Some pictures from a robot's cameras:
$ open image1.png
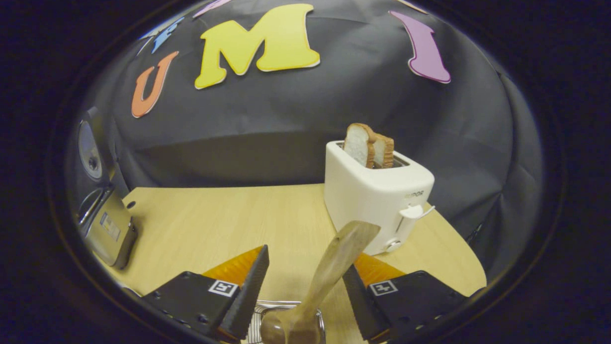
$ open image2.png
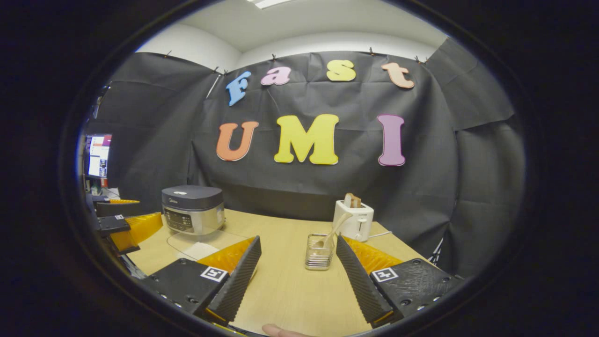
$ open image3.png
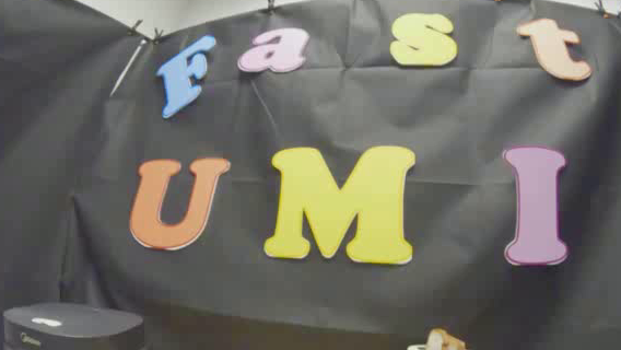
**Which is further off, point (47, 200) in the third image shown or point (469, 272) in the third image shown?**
Out of point (47, 200) in the third image shown and point (469, 272) in the third image shown, the one further from the camera is point (47, 200) in the third image shown.

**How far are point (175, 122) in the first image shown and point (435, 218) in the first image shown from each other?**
A straight line from point (175, 122) in the first image shown to point (435, 218) in the first image shown would be 79.5 centimeters long.

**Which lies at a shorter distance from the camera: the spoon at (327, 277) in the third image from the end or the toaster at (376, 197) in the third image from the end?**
For the spoon at (327, 277) in the third image from the end versus the toaster at (376, 197) in the third image from the end, closer to the camera is the spoon.

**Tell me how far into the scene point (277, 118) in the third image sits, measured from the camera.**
The z-distance from the camera to point (277, 118) in the third image is 103.5 centimeters.

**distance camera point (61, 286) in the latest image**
Point (61, 286) in the latest image has a depth from the camera of 99.1 centimeters.

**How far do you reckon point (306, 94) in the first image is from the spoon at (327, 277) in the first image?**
Going straight from point (306, 94) in the first image to the spoon at (327, 277) in the first image covers 39.0 centimeters.

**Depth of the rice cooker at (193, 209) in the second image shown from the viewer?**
Measured from the camera, the rice cooker at (193, 209) in the second image shown is 40.8 centimeters away.

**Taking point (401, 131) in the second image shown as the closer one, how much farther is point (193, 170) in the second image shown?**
Compared with point (401, 131) in the second image shown, point (193, 170) in the second image shown is farther from the lens by 40.2 centimeters.

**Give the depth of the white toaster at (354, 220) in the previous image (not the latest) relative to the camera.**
The camera is separated from the white toaster at (354, 220) in the previous image (not the latest) by 52.1 centimeters.

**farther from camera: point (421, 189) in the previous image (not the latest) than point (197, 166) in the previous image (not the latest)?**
No.

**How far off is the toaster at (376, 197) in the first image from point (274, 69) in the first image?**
The segment joining point (274, 69) in the first image and the toaster at (376, 197) in the first image has a length of 38.5 centimeters.

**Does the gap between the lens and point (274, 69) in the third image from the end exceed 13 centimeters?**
Yes.

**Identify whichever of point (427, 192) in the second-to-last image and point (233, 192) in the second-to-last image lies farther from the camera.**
Comparing point (427, 192) in the second-to-last image with point (233, 192) in the second-to-last image, the object at greater depth is point (233, 192) in the second-to-last image.

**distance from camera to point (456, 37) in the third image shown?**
Seen from the camera, point (456, 37) in the third image shown lies at a depth of 99.0 centimeters.

